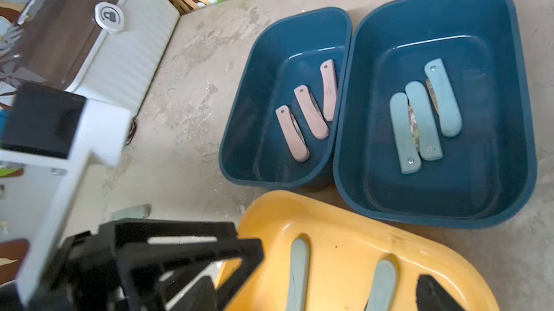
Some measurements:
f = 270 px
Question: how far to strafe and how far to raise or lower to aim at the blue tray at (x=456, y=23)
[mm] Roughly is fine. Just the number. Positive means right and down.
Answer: (+171, -60)

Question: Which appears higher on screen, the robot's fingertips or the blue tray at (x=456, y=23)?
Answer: the blue tray at (x=456, y=23)

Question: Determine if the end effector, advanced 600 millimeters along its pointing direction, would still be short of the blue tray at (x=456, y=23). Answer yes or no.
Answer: no

